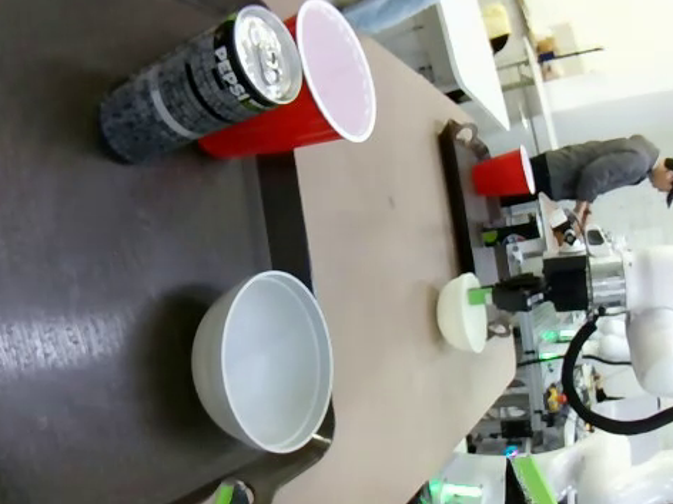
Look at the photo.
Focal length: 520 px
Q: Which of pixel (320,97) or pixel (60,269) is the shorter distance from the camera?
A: pixel (60,269)
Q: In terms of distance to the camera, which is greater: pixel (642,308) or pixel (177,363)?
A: pixel (642,308)
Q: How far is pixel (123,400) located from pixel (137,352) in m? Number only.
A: 0.029
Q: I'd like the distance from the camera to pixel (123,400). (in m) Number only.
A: 0.263
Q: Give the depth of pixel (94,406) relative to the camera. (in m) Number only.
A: 0.247
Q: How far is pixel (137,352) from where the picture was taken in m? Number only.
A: 0.278
